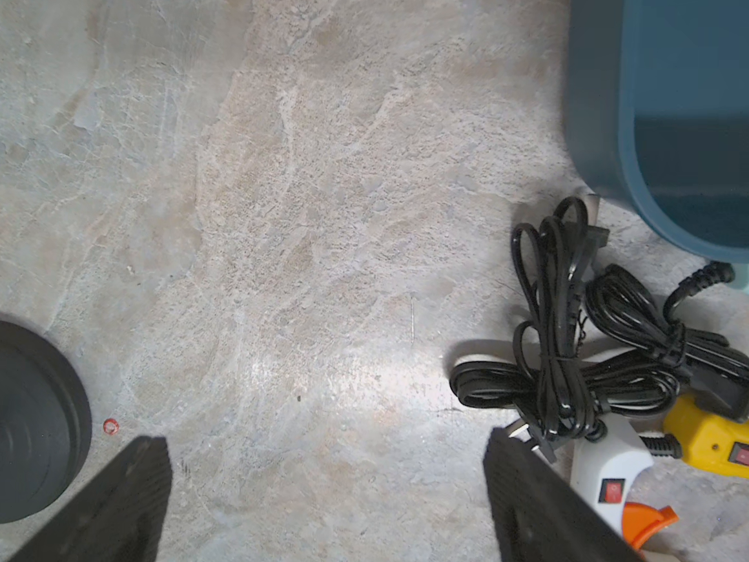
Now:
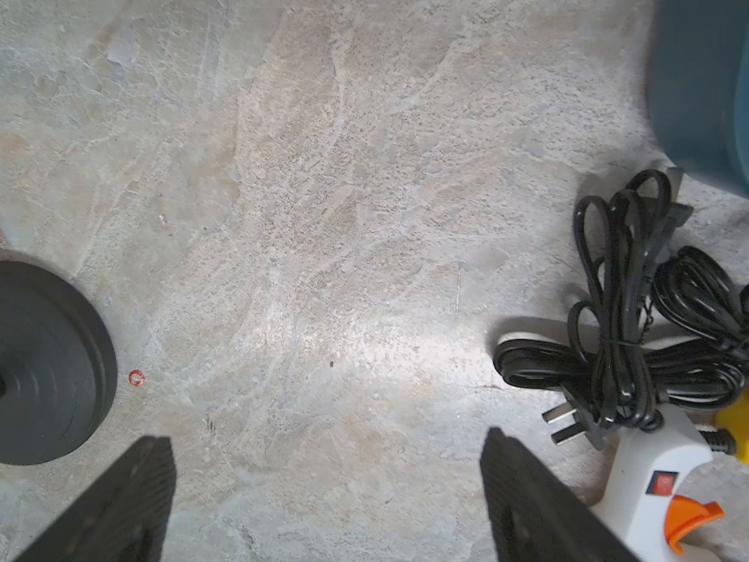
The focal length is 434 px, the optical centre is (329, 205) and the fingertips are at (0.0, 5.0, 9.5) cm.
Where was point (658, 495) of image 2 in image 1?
[610, 503]
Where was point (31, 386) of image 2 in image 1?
[6, 442]
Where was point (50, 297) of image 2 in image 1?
[24, 352]
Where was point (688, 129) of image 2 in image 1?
[591, 160]
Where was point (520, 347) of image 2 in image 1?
[473, 369]
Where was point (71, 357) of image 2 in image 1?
[46, 410]
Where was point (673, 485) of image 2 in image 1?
[622, 492]
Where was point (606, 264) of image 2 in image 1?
[540, 285]
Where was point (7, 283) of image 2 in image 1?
out of view
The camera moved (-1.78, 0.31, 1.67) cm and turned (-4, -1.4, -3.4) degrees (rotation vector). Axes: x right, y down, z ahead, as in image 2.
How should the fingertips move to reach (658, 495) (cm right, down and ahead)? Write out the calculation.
Match in image 1: (610, 503)
Lens distortion: small
Without the rotation = (610, 503) rotated by (4, 1.4, 3.4) degrees = (595, 480)
Disparity in x = 595 − 658 = -63 px
Pixels from centre = 595 − 329 = 266 px
Depth = (focal length × move right − pixels from centre × move ahead) / disparity = (434 × (-1.78) − 266 × 1.67) / (-63) = (-772.52 − 444.22) / (-63) = -1216.74 / (-63) = 19.3 cm
Right of the camera ≈ 14.7 cm
Down from the camera ≈ 12.0 cm
Offset = (right, down, depth) − fingertips = (14.7, 12.0, 19.3) − (0.0, 5.0, 9.5) = (14.7, 7.0, 9.8) cm
Between the fingers? no
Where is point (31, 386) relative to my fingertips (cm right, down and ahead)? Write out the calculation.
Match in image 1: (6, 442)
Lens distortion: small
Without the rotation = (6, 442) rotated by (4, 1.4, 3.4) degrees = (20, 382)
Disparity in x = 20 − 31 = -11 px
Pixels from centre = 20 − 329 = -309 px
Depth = (focal length × move right − pixels from centre × move ahead) / disparity = (434 × (-1.78) − (-309) × 1.67) / (-11) = (-772.52 − (-516.03)) / (-11) = -256.49 / (-11) = 23.3 cm
Right of the camera ≈ -15.9 cm
Down from the camera ≈ 9.1 cm
Offset = (right, down, depth) − fingertips = (-15.9, 9.1, 23.3) − (0.0, 5.0, 9.5) = (-15.9, 4.1, 13.8) cm
Between the fingers? no
